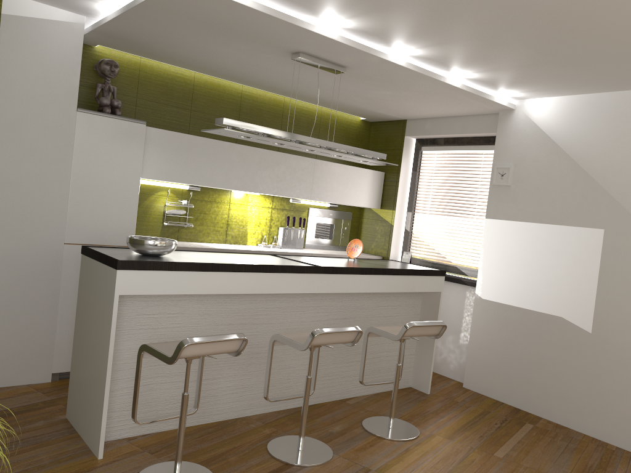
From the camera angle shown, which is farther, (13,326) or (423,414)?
(423,414)

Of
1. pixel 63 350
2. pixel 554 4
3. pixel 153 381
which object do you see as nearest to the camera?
pixel 554 4

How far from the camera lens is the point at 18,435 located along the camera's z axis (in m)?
3.25

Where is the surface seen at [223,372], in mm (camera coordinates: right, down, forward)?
(-633, 940, 3781)

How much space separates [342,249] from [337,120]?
1506 millimetres

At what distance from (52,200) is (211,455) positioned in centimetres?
219

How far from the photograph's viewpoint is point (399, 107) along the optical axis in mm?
5546

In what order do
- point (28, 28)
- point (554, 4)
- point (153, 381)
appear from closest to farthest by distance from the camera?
1. point (554, 4)
2. point (153, 381)
3. point (28, 28)

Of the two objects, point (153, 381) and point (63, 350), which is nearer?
point (153, 381)

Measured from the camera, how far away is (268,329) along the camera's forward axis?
3.98 meters

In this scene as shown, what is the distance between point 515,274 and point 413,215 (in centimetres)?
162

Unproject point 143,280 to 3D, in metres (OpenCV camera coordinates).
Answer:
(-0.98, 0.25, 3.13)

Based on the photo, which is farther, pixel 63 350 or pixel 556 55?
pixel 63 350

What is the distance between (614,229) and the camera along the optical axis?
169 inches

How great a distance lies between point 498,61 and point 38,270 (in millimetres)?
3681

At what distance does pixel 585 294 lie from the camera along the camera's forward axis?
445cm

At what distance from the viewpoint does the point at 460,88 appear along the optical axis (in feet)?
14.7

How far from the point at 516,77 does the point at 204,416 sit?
3.45 metres

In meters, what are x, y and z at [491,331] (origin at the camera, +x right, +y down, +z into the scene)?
(1.64, 0.88, 5.08)

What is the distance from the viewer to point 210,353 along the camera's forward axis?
110 inches

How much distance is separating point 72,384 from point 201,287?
1.08 metres

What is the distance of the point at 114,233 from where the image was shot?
4342 millimetres

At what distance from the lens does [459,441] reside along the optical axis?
3.94 metres
